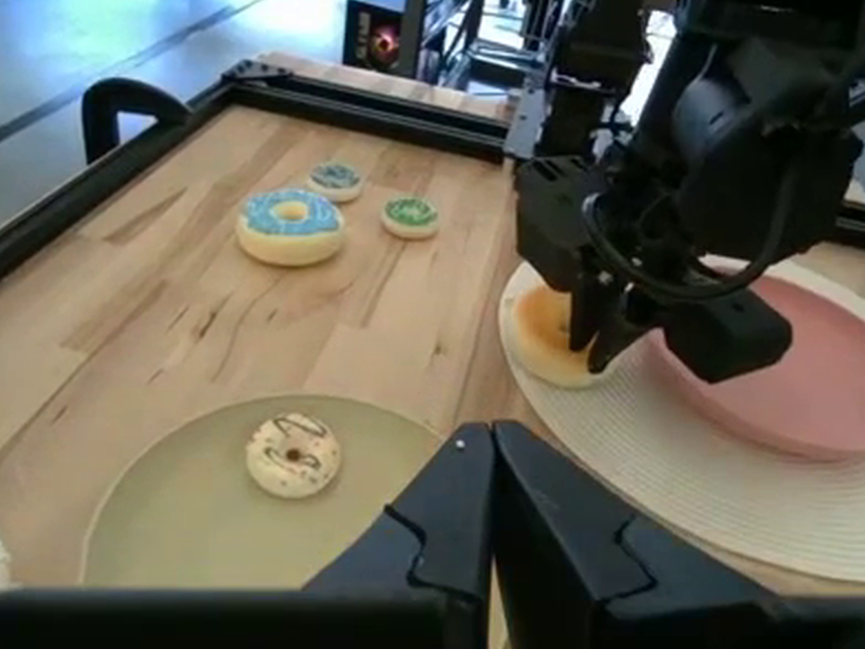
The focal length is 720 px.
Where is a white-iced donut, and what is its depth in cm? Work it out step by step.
Location: (332, 180)
Edge pixels: (311, 169), (359, 193)
Size in pixels = √((359 - 311)² + (193 - 169)²) = 54 px
True size ≈ 5.1 cm
Distance = focal length · true size / size in pixels = 720 · 5.1 / 54 = 68.0 cm
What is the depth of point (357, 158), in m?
0.717
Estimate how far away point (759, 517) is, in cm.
41.5
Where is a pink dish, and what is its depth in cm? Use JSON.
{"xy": [830, 406], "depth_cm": 49.1}
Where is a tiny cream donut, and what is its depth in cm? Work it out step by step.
Location: (295, 448)
Edge pixels: (256, 479), (329, 434)
Size in pixels = √((329 - 256)² + (479 - 434)²) = 86 px
True size ≈ 4.6 cm
Distance = focal length · true size / size in pixels = 720 · 4.6 / 86 = 38.5 cm
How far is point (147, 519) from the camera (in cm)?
34.1
